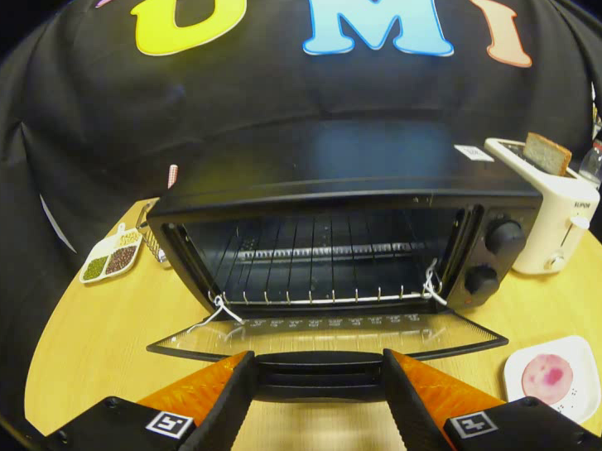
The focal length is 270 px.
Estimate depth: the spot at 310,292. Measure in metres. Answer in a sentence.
Its depth is about 0.273 meters.
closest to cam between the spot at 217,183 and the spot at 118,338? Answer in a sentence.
The spot at 217,183 is nearer.
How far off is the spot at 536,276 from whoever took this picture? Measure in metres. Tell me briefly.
Somewhere near 0.291 meters.
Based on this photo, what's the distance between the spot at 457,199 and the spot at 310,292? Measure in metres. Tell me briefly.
Approximately 0.181 meters.
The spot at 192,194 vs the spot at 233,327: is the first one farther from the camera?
No.
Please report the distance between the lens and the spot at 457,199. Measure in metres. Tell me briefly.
Roughly 0.165 meters from the viewpoint.
